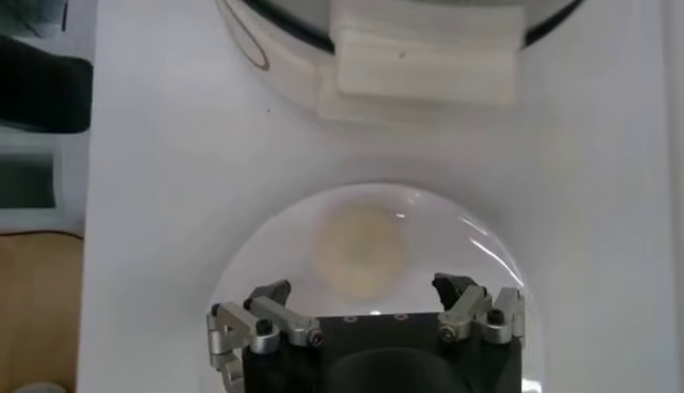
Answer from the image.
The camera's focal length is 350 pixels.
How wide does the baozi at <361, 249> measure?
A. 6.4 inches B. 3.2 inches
B.
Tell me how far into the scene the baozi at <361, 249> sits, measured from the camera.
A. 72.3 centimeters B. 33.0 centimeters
B.
